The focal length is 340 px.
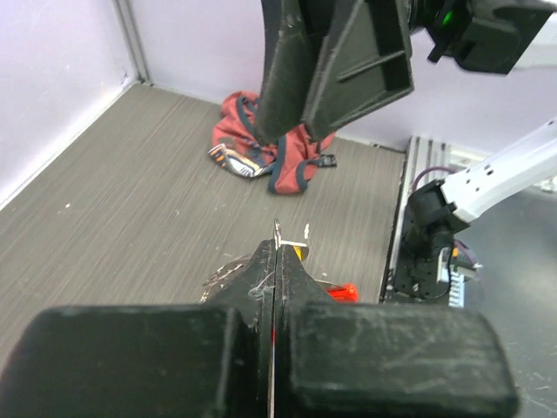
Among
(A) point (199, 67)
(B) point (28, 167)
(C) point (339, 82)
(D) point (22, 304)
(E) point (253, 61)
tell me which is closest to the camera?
(C) point (339, 82)

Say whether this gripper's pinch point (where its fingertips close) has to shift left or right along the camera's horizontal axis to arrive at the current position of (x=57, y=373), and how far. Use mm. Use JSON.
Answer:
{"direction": "left", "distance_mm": 18}

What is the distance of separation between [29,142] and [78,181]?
0.406 feet

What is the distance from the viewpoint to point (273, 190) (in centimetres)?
67.9

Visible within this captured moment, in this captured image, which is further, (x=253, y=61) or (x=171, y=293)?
(x=253, y=61)

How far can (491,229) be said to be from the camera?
65.8 centimetres

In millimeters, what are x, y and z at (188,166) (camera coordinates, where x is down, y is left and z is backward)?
(-92, 190, -719)

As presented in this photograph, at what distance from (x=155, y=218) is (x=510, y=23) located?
0.58 metres

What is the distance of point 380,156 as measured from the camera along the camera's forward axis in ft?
2.51

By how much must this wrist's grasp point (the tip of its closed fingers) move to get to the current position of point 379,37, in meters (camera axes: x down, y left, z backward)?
(-0.118, -0.061, -0.047)

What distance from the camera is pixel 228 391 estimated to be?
37 mm

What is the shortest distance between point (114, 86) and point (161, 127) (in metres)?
0.20

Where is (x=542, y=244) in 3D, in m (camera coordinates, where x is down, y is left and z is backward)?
(0.064, -0.503, -0.642)

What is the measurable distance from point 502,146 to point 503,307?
0.38m

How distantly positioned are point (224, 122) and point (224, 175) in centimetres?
12.4

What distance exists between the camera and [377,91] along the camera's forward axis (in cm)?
20.6

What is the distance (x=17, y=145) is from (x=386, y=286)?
737 millimetres

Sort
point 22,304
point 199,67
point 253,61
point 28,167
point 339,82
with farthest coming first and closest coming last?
point 199,67
point 253,61
point 28,167
point 22,304
point 339,82

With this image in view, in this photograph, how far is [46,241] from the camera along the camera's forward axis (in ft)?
1.96

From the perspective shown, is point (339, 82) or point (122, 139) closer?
point (339, 82)

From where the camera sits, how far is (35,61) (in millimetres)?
639

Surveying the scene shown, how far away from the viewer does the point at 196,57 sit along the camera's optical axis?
2.745ft

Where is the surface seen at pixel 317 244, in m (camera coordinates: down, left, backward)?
(0.062, -0.070, -0.622)

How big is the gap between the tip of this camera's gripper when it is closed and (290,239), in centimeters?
47.7

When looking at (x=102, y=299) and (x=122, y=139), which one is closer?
(x=102, y=299)

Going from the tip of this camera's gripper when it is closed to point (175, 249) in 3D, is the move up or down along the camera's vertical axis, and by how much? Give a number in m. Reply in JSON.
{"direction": "down", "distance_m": 0.052}

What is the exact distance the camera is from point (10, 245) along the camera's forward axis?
59.0cm
